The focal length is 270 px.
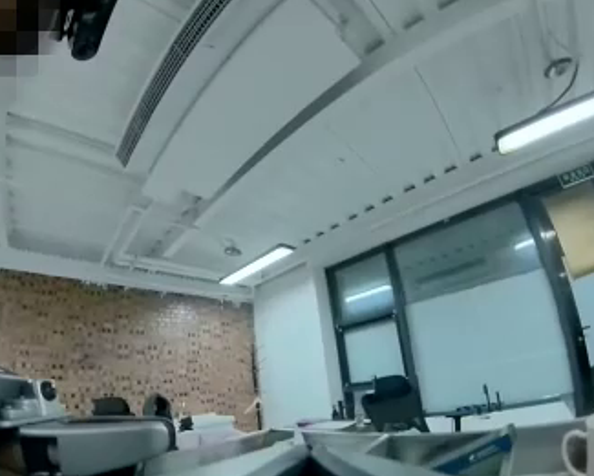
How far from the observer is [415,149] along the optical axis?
7.805 ft

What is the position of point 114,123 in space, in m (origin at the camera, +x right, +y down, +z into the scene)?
(-1.226, -0.823, 1.708)

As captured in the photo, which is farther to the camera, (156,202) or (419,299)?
(419,299)

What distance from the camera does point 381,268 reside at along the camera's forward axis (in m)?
3.25

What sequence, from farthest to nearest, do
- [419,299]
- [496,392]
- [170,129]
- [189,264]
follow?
[189,264] > [419,299] > [496,392] > [170,129]

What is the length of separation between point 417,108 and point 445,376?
98.51 inches

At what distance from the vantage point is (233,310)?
4070 millimetres

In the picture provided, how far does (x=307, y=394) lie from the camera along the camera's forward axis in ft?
10.21

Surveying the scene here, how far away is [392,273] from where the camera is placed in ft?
10.20

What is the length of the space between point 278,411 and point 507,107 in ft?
14.06

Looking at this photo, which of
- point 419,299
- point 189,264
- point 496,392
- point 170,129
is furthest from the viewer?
point 189,264

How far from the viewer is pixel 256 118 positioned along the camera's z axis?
63.34 inches

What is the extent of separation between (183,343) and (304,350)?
1.63m

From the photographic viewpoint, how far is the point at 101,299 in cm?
294.1

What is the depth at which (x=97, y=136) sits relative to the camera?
175.8 centimetres

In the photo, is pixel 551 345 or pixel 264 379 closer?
pixel 551 345

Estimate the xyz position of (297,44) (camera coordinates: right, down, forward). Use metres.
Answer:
(-0.008, -0.932, 1.254)

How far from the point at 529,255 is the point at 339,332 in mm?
2342

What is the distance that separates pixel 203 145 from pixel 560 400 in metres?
3.52

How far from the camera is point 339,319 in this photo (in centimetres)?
341.3

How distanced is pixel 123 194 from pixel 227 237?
1.24 m

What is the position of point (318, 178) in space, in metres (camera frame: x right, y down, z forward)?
(0.200, -0.555, 2.599)

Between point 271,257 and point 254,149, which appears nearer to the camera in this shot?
point 254,149
